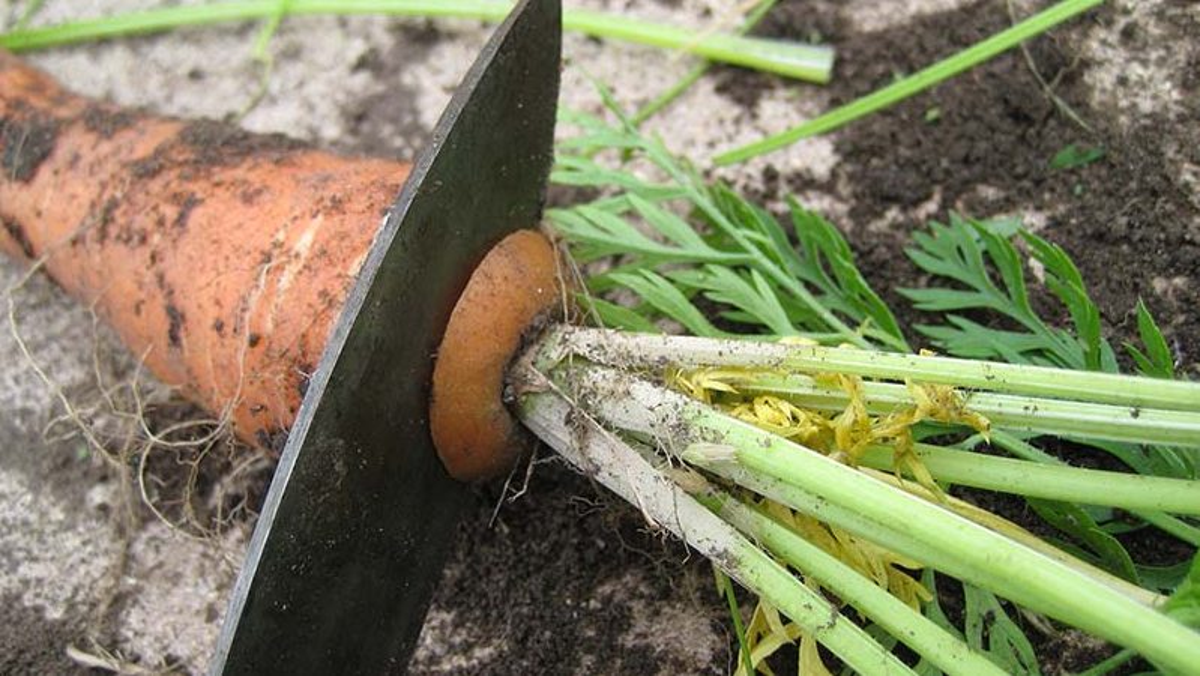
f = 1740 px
(1) How far do you reckon the orange carrot root seen at (490, 356) is from the surface at (557, 271)? Use millimeters.
Solution: 22 millimeters.
(2) Range to the orange carrot root seen at (490, 356)? Use millimeters.
Solution: 272 millimeters.
(3) what depth is the surface at (955, 469) at
Use millimeters.
Solution: 254 millimeters.
(4) Estimate, in the real 3D scene, the distance from the surface at (955, 469) to the surface at (376, 289). Use millimeters.
Solution: 88 millimeters.
(5) Which is the more distant of the surface at (376, 289) and the surface at (557, 271)?
Solution: The surface at (557, 271).
(6) Tell me how far into the scene the surface at (350, 558) sits, measured from the camera. Use millimeters.
Solution: 259 millimeters.
